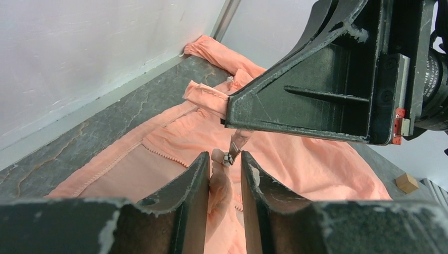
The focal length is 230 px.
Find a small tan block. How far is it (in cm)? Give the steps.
Pixel: (406, 182)
Edges: (398, 187), (415, 179)
Span in the image = sqrt((415 - 398)^2 + (187 - 179)^2) = 19 px
Physical span: about 4.3 cm
Depth = focal length * physical span / span in the image = 230 * 4.3 / 19 = 52.1 cm
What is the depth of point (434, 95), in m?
0.15
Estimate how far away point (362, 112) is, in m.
0.13
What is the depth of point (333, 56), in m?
0.13
